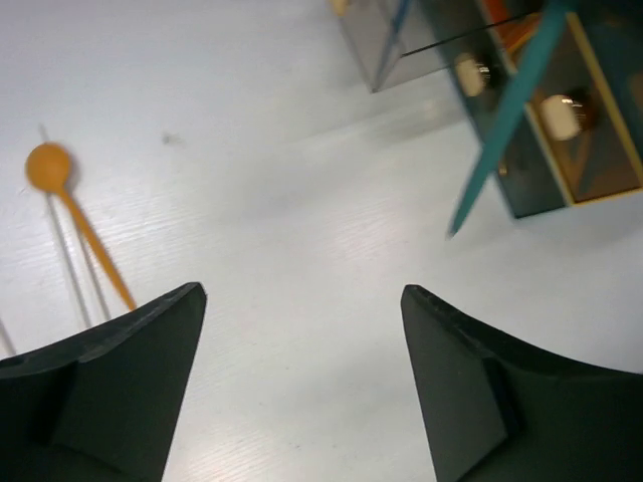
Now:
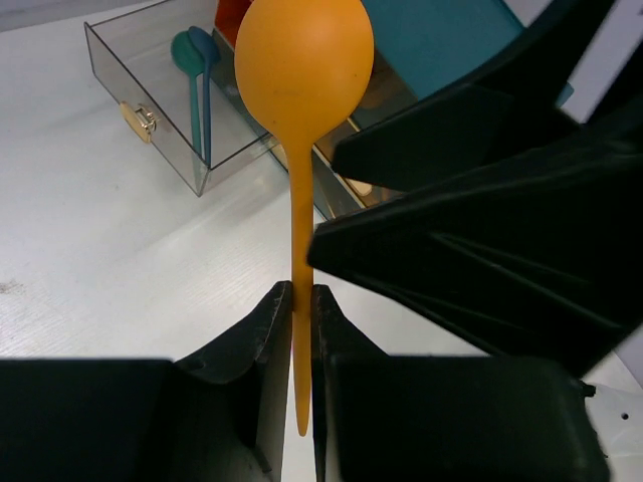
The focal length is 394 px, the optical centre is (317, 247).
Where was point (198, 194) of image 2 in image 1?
[374, 89]
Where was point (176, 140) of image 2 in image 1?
[372, 16]
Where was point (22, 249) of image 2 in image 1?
[191, 108]
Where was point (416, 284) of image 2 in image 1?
moved
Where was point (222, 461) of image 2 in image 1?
on the gripper
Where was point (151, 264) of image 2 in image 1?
[299, 157]
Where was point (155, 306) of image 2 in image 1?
[292, 200]
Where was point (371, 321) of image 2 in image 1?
[505, 292]
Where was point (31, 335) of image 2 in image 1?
[180, 190]
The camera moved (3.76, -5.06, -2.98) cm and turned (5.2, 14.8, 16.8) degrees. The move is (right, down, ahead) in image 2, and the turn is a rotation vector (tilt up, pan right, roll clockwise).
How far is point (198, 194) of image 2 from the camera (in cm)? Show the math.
Match in image 1: (374, 89)
Lens distortion: small
Corrected for the turn = (374, 89) rotated by (-5.2, -14.8, -16.8) degrees = (231, 133)
Shift in y = 133 - 194 = -61 px
Pixels from centre = 133 - 247 = -114 px
Depth = (focal length * move down - pixels from centre * move ahead) / shift = (394 * (-5.06) - (-114) * (-2.98)) / (-61) = (-1993.64 - 339.72) / (-61) = -2333.36 / (-61) = 38.3 cm
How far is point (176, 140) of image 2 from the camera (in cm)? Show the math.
Match in image 1: (372, 16)
Lens distortion: small
Corrected for the turn = (372, 16) rotated by (-5.2, -14.8, -16.8) degrees = (209, 67)
Shift in y = 67 - 140 = -73 px
Pixels from centre = 67 - 247 = -180 px
Depth = (focal length * move down - pixels from centre * move ahead) / shift = (394 * (-5.06) - (-180) * (-2.98)) / (-73) = (-1993.64 - 536.4) / (-73) = -2530.04 / (-73) = 34.7 cm
